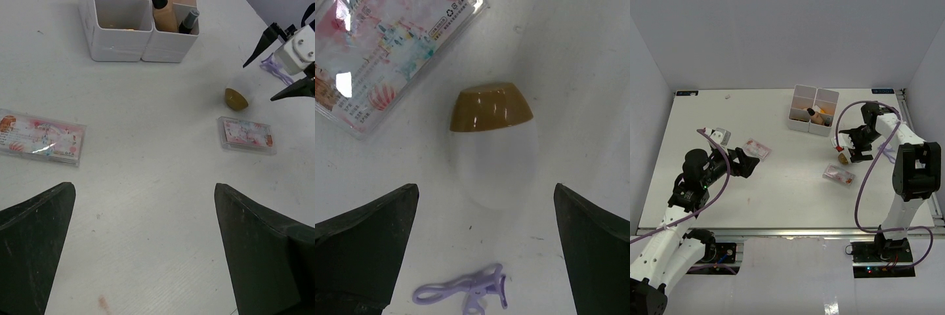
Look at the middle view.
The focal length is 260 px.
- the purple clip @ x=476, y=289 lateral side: left
